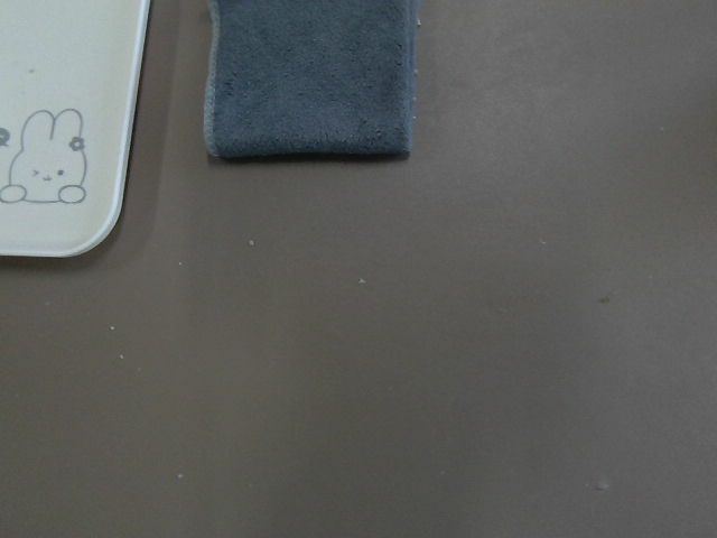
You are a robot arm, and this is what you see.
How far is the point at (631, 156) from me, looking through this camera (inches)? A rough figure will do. Looks like 11 in.
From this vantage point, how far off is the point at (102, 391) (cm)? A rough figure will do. Roughly 30 cm.
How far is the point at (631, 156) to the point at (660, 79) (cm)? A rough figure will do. My estimate is 5 cm.
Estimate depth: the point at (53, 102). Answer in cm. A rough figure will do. 34 cm from the camera.
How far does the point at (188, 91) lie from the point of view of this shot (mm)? Roughly 332 mm.
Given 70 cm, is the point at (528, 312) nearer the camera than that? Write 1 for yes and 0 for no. 1
